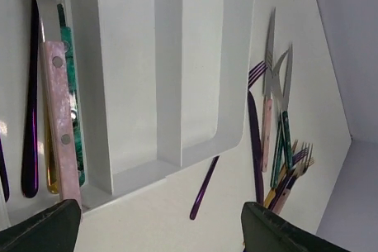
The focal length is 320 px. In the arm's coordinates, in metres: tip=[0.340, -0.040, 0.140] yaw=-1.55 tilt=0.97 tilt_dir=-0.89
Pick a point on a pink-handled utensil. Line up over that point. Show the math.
Pink-handled utensil: pixel (58, 117)
Going straight down, the gripper lands at: (63, 166)
Gap right in the picture: about 0.001 m
Gap up in the picture: about 0.031 m
Picture right, in the arm's axes = (cos(yaw), sin(yaw)) = (cos(-1.55), sin(-1.55)) = (0.021, -1.000)
Picture up, in the arm's axes = (-sin(yaw), cos(yaw)) = (1.000, 0.021)
Move = gap right * picture right + gap up * picture up = 0.001 * (0.021, -1.000) + 0.031 * (1.000, 0.021) = (0.031, 0.000) m
Target = tip + move = (0.340, -0.040) + (0.031, 0.000) = (0.371, -0.040) m
Length of the move = sqrt(0.031^2 + 0.000^2) = 0.031 m
Lined up before moving (within 0.02 m)? 0.031 >= 0.02, so no
